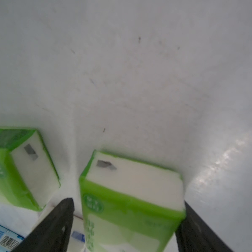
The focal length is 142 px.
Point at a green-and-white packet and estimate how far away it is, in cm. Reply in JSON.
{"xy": [131, 195], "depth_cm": 6.6}
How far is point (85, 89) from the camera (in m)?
0.074
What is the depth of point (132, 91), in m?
0.067
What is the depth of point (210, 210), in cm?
8.9
